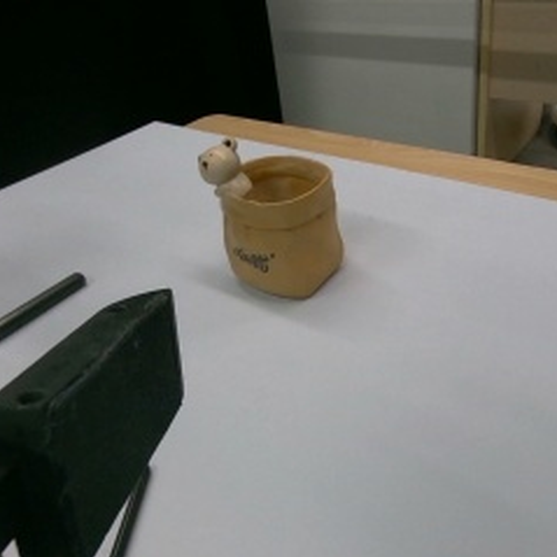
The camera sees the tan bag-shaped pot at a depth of 13 inches.
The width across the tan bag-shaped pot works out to 3 inches.
